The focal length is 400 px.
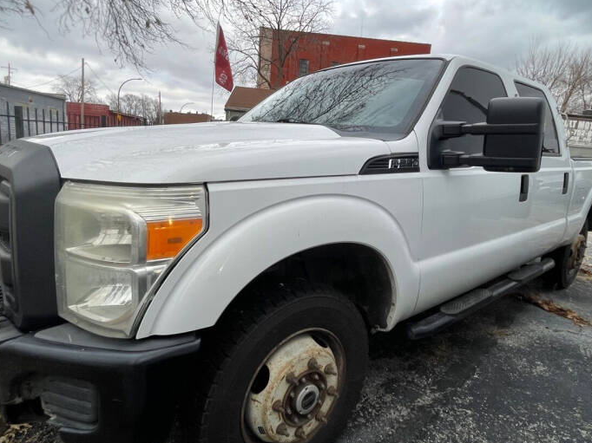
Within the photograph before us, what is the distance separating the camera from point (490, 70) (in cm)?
273

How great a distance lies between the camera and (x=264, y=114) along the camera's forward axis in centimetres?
285

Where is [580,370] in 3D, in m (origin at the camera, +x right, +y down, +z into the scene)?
(2.00, 1.05, 2.83)

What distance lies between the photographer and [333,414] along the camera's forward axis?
1.84m

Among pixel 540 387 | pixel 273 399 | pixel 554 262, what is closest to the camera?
pixel 273 399

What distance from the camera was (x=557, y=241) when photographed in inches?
140

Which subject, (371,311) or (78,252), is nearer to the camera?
(78,252)

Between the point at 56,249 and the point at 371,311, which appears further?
the point at 371,311

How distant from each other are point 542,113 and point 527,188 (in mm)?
1436

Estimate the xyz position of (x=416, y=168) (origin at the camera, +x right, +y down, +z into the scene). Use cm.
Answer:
(60, -26, 197)

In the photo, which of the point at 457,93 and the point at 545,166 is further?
the point at 545,166

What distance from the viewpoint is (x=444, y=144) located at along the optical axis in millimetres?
2114

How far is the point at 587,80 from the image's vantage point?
33.9 meters

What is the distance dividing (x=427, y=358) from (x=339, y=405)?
4.26ft

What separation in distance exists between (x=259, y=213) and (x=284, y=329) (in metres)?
0.46

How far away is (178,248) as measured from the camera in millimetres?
1237

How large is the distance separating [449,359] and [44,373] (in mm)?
2565

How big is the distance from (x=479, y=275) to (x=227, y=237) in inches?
75.2

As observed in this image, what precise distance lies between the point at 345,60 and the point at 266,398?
133 ft

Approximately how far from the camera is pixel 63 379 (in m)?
1.25

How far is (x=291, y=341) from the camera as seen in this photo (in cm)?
162

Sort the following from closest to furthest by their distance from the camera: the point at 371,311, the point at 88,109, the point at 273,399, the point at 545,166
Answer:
the point at 273,399 → the point at 371,311 → the point at 545,166 → the point at 88,109

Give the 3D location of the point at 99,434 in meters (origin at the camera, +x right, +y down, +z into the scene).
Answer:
(-0.62, 0.67, 1.28)
